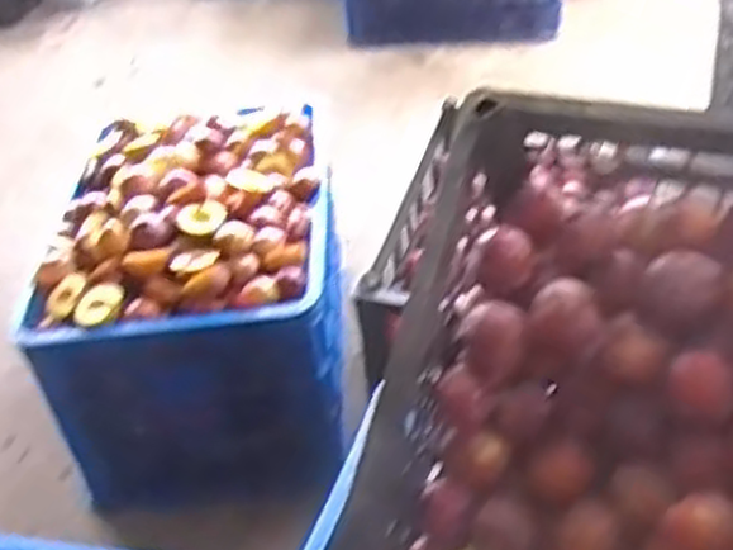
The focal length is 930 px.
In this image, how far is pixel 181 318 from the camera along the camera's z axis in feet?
3.509

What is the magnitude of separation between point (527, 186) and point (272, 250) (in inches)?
16.26

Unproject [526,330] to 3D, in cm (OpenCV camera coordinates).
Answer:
(12.4, 4.3, 72.6)

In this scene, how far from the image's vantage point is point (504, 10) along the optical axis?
2.483m

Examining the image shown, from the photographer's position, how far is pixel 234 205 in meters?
1.183

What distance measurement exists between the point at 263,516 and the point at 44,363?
0.361m

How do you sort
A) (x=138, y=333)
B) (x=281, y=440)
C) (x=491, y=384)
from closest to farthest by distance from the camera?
1. (x=491, y=384)
2. (x=138, y=333)
3. (x=281, y=440)

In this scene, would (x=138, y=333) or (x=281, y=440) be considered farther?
(x=281, y=440)

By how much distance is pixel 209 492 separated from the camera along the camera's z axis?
1.232 metres

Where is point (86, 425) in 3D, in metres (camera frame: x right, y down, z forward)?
(-0.346, 0.186, 1.154)

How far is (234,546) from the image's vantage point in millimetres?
1263

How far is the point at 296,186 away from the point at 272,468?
1.202 ft

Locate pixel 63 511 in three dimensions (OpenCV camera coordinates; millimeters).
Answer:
(-407, 317, 1254)

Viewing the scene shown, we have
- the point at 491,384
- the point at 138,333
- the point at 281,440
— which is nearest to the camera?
the point at 491,384

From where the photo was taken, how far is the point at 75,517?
1252mm

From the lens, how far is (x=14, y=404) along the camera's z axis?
141.2 centimetres

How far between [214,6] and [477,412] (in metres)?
2.142

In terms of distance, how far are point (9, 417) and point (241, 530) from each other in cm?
41.1

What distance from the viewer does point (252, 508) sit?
1.242 meters

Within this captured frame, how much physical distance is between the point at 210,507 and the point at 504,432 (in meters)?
0.614

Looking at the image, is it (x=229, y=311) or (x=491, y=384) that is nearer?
(x=491, y=384)

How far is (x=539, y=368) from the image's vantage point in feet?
2.432

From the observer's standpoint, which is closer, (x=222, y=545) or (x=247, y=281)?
(x=247, y=281)
